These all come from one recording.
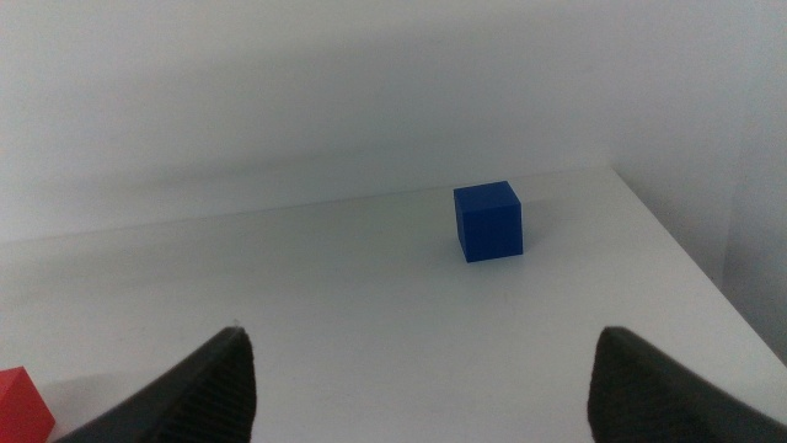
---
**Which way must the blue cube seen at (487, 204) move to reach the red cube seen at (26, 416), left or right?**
left

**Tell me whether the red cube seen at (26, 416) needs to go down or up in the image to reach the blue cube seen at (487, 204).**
up

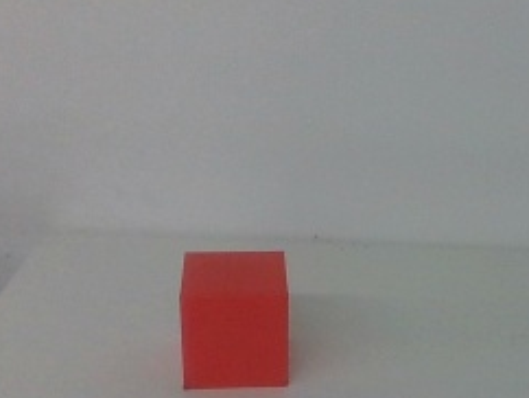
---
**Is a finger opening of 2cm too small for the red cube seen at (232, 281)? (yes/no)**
yes

